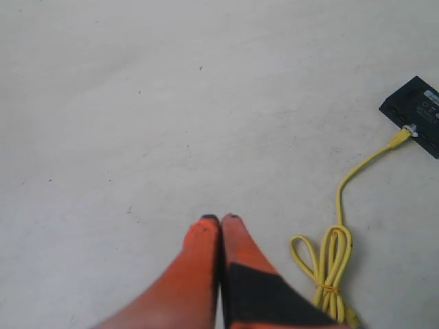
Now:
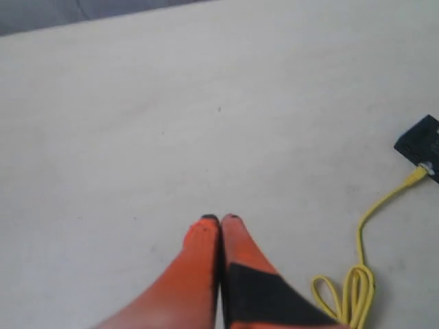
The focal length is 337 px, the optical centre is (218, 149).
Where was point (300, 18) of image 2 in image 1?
out of view
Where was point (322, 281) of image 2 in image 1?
[300, 240]
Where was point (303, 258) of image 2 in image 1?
[283, 218]
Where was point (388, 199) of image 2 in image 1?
[370, 161]
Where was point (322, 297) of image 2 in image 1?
[299, 256]
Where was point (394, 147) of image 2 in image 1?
[380, 109]
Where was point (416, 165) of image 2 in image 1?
[400, 127]
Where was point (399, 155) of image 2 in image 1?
[384, 117]
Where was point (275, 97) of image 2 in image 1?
[261, 55]
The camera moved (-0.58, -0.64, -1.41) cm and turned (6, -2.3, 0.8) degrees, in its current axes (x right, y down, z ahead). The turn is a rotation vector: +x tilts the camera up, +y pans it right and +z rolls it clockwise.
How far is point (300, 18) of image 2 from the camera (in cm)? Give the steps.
In image 1: out of view, so can't triangulate
Depth ~ 55.7 cm
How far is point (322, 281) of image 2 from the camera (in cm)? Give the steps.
In image 1: (300, 240)
Lens distortion: small
Corrected for the turn = (300, 240) rotated by (-6, 2.3, -0.8) degrees = (319, 279)
Parallax in x = 319 - 322 = -3 px, too small to triangulate
Depth ~ 33.9 cm
